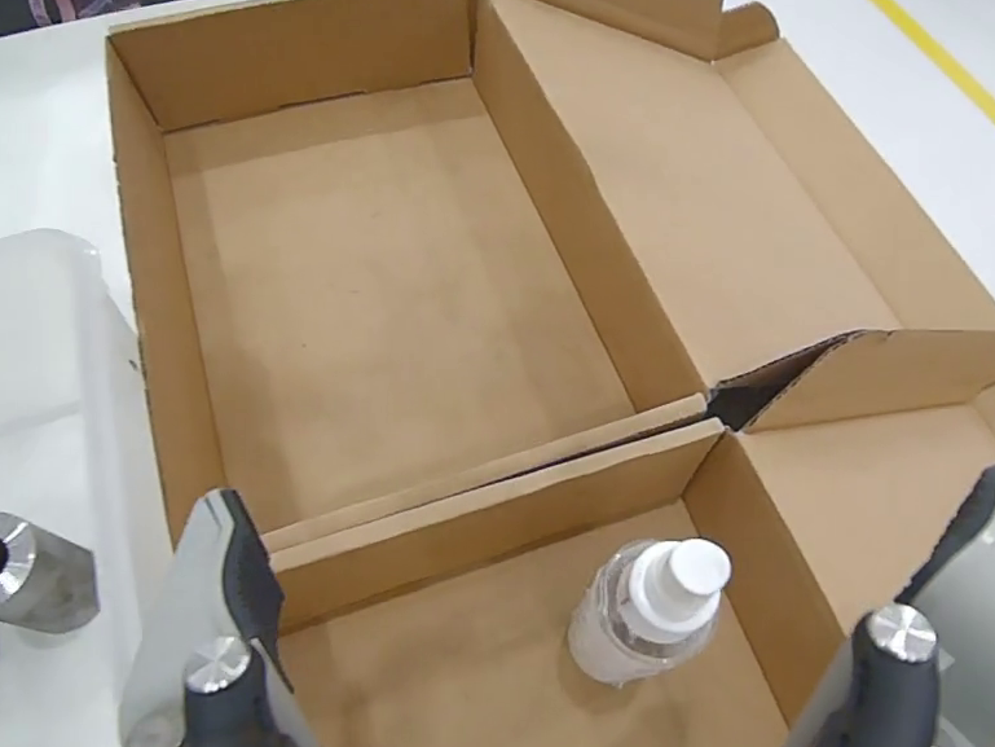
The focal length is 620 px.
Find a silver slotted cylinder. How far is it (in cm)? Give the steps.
Position in the image: (1, 567)
Edges: (7, 621), (33, 524)
Size in pixels = sqrt((33 - 7)^2 + (621 - 524)^2) = 100 px
Real size ≈ 3.8 cm
Depth = focal length * real size / size in pixels = 620 * 3.8 / 100 = 23.6 cm
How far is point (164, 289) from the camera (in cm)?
29.1
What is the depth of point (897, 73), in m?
1.559
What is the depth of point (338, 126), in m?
0.392
